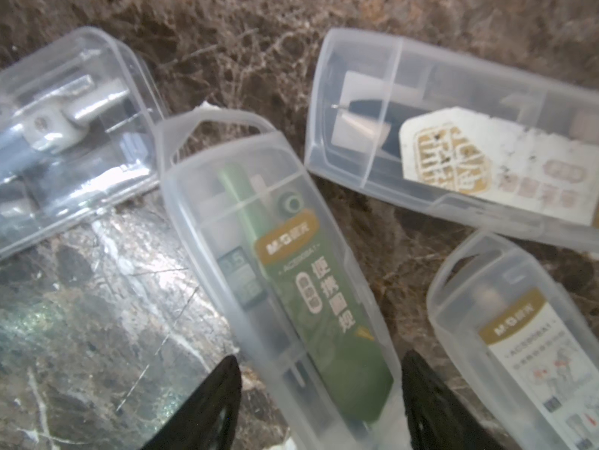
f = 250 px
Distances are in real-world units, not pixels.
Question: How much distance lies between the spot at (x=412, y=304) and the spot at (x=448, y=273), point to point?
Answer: The spot at (x=412, y=304) and the spot at (x=448, y=273) sit about 2.2 centimetres from each other.

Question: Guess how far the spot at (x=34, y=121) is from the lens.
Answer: The spot at (x=34, y=121) has a depth from the camera of 9.2 centimetres.

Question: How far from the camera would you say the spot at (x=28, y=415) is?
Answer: The range from the camera to the spot at (x=28, y=415) is 13.3 centimetres.

